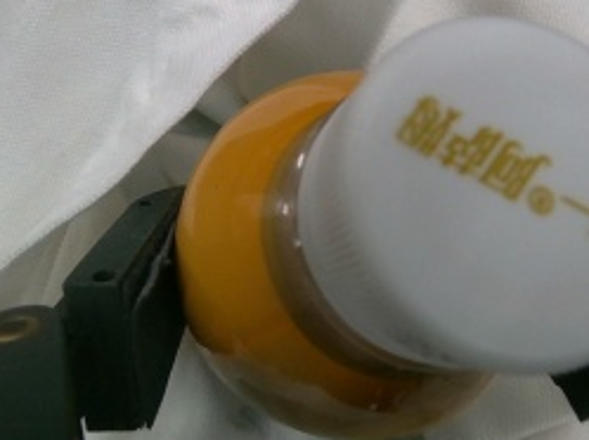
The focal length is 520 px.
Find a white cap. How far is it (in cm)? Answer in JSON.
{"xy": [488, 190], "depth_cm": 4.4}
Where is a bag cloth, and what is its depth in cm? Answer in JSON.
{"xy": [121, 17], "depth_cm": 11.5}
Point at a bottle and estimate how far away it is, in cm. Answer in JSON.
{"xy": [429, 223], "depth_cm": 4.4}
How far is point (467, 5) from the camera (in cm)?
13.8
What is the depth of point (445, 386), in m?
0.071
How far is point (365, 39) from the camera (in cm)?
15.0
